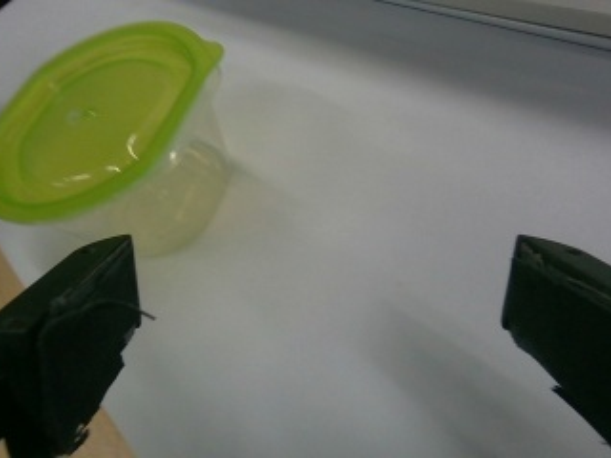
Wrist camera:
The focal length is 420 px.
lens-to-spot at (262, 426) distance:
14.6 centimeters
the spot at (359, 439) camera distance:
13.6 centimeters
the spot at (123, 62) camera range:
18.0 centimeters
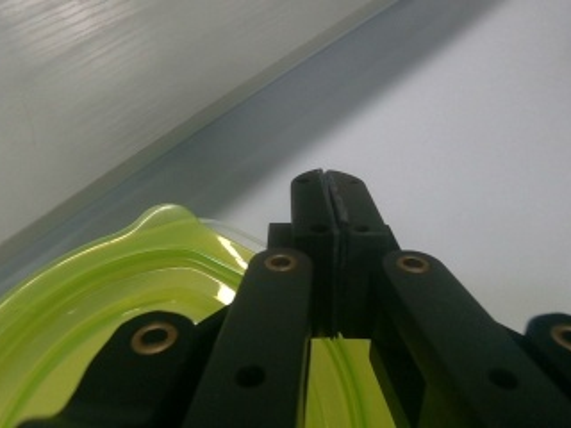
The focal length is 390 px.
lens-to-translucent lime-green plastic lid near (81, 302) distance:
13.9 centimeters
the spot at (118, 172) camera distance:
16.5 centimeters
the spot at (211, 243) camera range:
14.5 centimeters
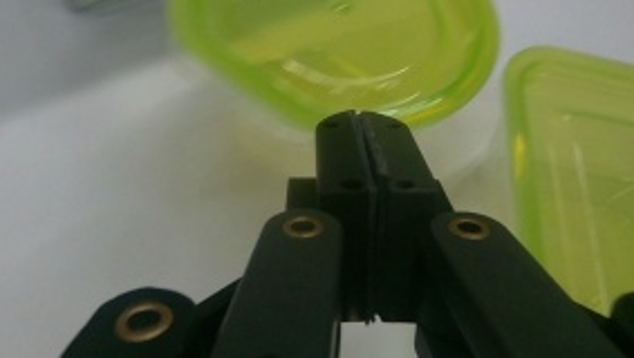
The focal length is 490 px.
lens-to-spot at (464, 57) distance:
19.3 centimeters
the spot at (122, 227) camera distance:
17.2 centimeters
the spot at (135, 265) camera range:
16.6 centimeters
